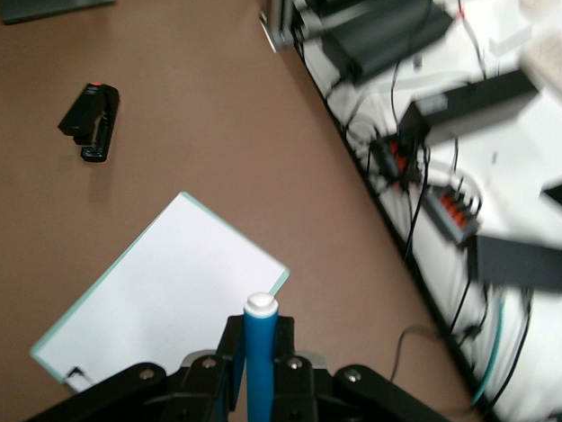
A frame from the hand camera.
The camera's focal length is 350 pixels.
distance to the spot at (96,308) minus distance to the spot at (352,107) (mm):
-150
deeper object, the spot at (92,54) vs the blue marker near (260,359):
spot at (92,54)
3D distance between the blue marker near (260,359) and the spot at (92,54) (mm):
709
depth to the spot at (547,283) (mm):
534
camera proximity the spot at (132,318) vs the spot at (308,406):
spot at (308,406)
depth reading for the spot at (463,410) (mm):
485
